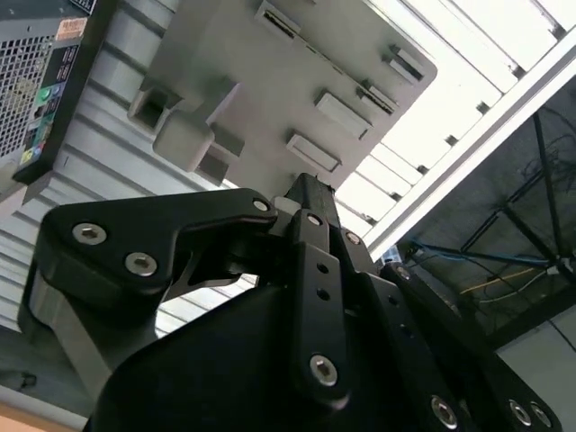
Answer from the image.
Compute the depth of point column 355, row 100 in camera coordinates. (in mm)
330 millimeters
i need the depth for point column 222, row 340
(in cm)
7.1 centimeters
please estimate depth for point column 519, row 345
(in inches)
60.3 inches
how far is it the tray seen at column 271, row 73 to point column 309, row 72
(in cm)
3.4 centimeters
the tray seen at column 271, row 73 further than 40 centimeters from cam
no
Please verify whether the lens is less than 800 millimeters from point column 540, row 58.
yes
